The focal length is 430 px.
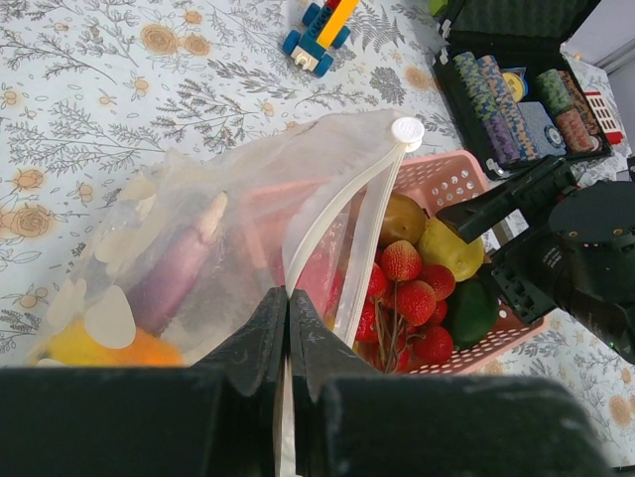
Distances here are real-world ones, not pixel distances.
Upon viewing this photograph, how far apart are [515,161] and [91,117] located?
0.53 metres

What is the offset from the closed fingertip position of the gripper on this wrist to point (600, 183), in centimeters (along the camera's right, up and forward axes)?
(19.0, 5.5, 13.1)

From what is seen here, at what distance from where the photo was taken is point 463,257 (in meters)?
0.46

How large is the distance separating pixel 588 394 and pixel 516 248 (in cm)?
33.7

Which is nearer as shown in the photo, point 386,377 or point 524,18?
point 386,377

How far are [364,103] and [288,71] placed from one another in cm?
10.9

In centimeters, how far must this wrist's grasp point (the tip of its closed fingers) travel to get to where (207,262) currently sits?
18.0

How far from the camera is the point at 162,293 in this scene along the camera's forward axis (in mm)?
313

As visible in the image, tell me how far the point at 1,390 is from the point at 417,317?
374 millimetres

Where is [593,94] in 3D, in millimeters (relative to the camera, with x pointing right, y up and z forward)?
(485, 252, 774)

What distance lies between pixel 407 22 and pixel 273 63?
26.7cm

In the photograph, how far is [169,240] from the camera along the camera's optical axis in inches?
12.79

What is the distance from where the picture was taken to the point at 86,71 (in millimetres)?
406

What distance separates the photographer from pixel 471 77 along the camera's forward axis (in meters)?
0.61

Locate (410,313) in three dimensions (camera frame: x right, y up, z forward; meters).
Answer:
(0.082, -0.067, 0.382)

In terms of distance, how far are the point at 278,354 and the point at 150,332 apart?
0.25 meters

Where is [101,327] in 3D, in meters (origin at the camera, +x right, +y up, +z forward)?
(-0.151, -0.062, 0.289)

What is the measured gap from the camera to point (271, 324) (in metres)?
0.10

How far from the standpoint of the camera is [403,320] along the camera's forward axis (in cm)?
39.2

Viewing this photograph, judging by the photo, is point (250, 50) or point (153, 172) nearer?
point (153, 172)

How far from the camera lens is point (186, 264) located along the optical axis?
317 mm

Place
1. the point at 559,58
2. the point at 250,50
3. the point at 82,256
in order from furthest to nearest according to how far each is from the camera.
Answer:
the point at 559,58 > the point at 250,50 > the point at 82,256

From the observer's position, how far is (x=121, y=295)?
1.011 feet

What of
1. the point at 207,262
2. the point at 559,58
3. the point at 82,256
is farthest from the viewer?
the point at 559,58

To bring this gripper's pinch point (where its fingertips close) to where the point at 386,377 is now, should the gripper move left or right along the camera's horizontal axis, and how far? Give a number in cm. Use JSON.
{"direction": "right", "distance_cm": 1.6}

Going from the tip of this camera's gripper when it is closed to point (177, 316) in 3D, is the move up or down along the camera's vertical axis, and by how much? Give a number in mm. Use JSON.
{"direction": "down", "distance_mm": 38}

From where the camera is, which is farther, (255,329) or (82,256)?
(82,256)
